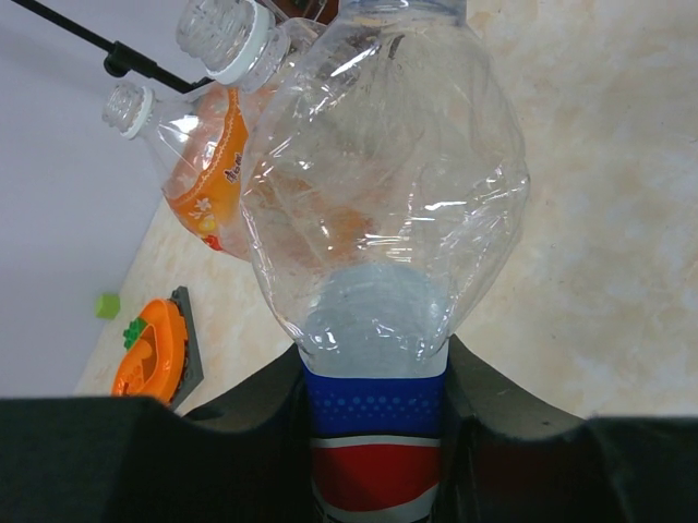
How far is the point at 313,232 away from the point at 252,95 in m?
0.108

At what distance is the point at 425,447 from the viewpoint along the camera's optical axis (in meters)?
0.091

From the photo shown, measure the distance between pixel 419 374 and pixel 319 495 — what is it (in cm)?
3.2

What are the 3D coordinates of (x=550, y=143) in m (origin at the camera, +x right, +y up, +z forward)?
(0.125, 0.074, 0.285)

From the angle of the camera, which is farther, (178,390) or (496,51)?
(178,390)

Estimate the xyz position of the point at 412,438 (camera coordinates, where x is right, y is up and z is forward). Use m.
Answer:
(0.012, -0.034, 0.089)

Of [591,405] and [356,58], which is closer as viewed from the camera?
[356,58]

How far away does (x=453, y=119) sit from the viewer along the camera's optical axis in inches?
3.73

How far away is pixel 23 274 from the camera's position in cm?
63.8

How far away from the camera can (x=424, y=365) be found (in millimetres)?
89

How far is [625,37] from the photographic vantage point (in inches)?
10.55

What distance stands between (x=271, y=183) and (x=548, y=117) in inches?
10.02

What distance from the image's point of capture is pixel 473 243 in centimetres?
9.5

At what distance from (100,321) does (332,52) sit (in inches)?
29.04

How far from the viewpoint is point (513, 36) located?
0.328 metres

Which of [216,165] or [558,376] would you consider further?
[216,165]

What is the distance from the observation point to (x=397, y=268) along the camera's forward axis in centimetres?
9.1

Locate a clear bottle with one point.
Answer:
(387, 184)
